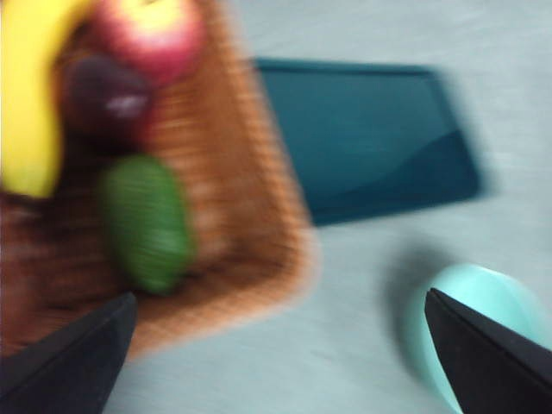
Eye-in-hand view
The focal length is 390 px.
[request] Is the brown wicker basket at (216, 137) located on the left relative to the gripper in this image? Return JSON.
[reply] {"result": true}
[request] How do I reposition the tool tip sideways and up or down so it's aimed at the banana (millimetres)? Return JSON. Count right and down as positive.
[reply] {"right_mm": -155, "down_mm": -92}
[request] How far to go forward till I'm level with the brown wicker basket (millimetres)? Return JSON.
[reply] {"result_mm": 193}
